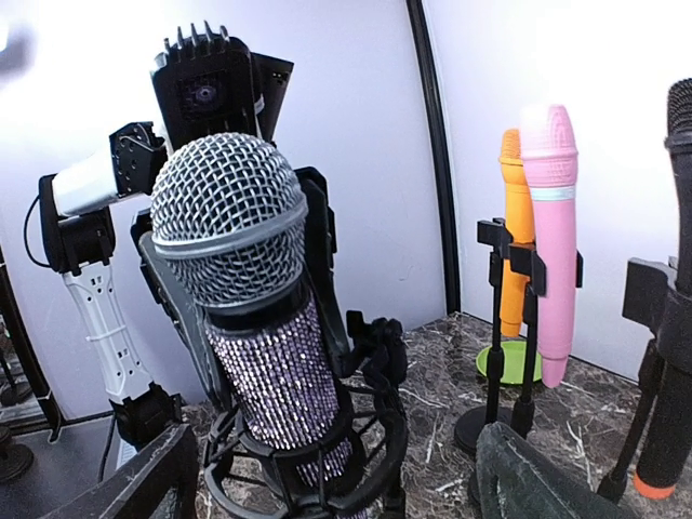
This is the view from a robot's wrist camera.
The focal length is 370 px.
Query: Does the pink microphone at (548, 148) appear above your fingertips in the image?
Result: Yes.
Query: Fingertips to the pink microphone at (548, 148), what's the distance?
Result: Measured at the fingertips, my distance to the pink microphone at (548, 148) is 0.233 meters.
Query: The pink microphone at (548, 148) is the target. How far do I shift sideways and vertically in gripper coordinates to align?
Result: To center the pink microphone at (548, 148) on the tool axis, the gripper moves 0.146 meters right and 0.062 meters up.
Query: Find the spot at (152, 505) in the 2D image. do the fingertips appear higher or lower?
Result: The fingertips are higher in the 2D image.
